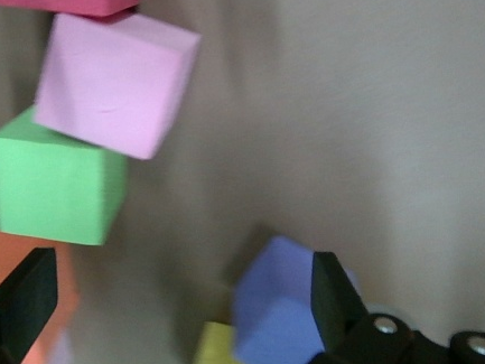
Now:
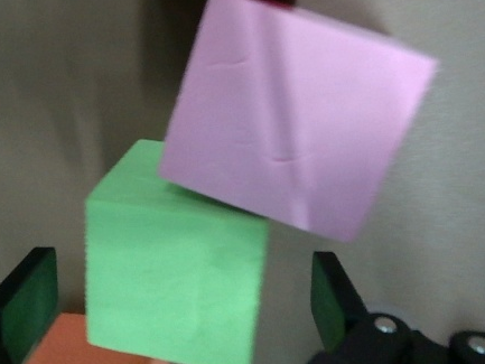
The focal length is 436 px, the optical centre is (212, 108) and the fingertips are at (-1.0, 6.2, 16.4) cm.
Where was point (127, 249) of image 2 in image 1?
[19, 168]
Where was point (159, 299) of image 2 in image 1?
[42, 199]
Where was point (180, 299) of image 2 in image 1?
[55, 198]
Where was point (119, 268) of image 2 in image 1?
[15, 180]
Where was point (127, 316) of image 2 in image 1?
[22, 211]
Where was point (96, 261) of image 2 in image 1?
[0, 176]
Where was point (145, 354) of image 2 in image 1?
[37, 236]
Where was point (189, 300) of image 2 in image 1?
[60, 199]
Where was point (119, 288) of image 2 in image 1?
[17, 193]
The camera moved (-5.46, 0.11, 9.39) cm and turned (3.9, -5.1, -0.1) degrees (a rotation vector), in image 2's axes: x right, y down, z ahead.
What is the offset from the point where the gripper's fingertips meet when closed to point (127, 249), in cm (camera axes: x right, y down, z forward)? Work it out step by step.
Same point in image 1: (19, 168)
Lens distortion: small
Without the rotation = (19, 168) rotated by (-3.9, 5.1, 0.1) degrees = (62, 196)
Shift in x = 62 - 127 = -65 px
Pixels from centre = 62 - 212 = -150 px
Depth = (focal length × move right - pixels from centre × move ahead) / shift = (436 × (-5.46) - (-150) × 9.39) / (-65) = (-2380.56 - (-1408.5)) / (-65) = -972.06 / (-65) = 15.0 cm
Right of the camera = (x - centre x) × depth / focal length = (127 - 212) × 15.0 / 436 = -2.9 cm
Down from the camera = (y - centre y) × depth / focal length = (249 - 108) × 15.0 / 436 = 4.9 cm
Offset = (right, down, depth) - fingertips = (-2.9, 4.9, 15.0) - (-1.0, 6.2, 16.4) = (-1.9, -1.3, -1.4) cm
Would closing now pinch that exact spot? maybe
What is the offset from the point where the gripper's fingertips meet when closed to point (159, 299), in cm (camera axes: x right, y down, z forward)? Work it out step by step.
Same point in image 1: (42, 199)
Lens distortion: small
Without the rotation = (42, 199) rotated by (-3.9, 5.1, 0.1) degrees = (83, 227)
Shift in x = 83 - 159 = -76 px
Pixels from centre = 83 - 212 = -129 px
Depth = (focal length × move right - pixels from centre × move ahead) / shift = (436 × (-5.46) - (-129) × 9.39) / (-76) = (-2380.56 - (-1211.31)) / (-76) = -1169.25 / (-76) = 15.4 cm
Right of the camera = (x - centre x) × depth / focal length = (159 - 212) × 15.4 / 436 = -1.9 cm
Down from the camera = (y - centre y) × depth / focal length = (299 - 108) × 15.4 / 436 = 6.7 cm
Offset = (right, down, depth) - fingertips = (-1.9, 6.7, 15.4) - (-1.0, 6.2, 16.4) = (-0.9, 0.5, -1.0) cm
Would closing now pinch that exact spot? yes
